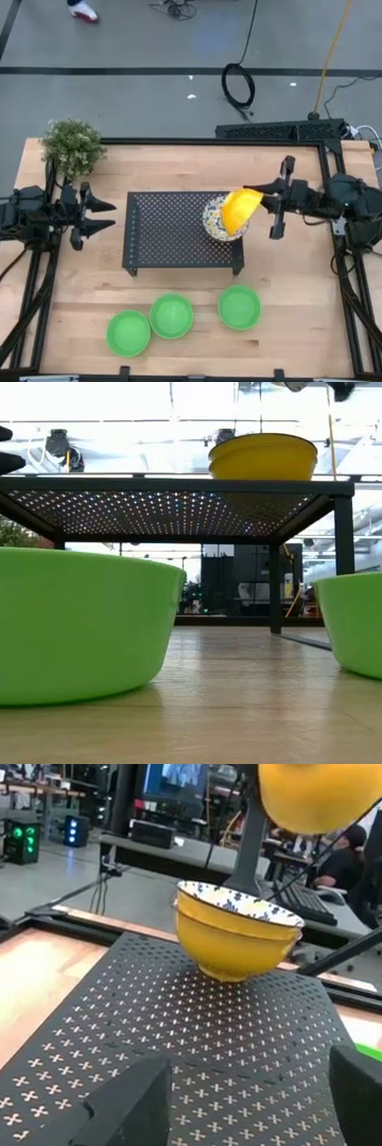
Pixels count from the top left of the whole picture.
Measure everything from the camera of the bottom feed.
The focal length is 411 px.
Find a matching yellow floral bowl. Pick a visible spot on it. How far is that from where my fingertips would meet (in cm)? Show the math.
Where the fingertips would meet: at (246, 1060), depth ≈ 11.0 cm
Matching yellow floral bowl: at (235, 928), depth ≈ 33.5 cm
Ahead = object depth - fingertip depth = 33.5 - 11.0 = 22.5 cm
Right of the fingertips ≈ 1.2 cm
Down from the fingertips ≈ -6.8 cm
Straight-line distance = √(ahead² + right² + down²) = √(22.5² + 1.2² + (-6.8)²) = 23.5 cm
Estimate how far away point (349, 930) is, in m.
1.110
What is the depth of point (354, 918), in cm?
126.4
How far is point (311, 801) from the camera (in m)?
0.423
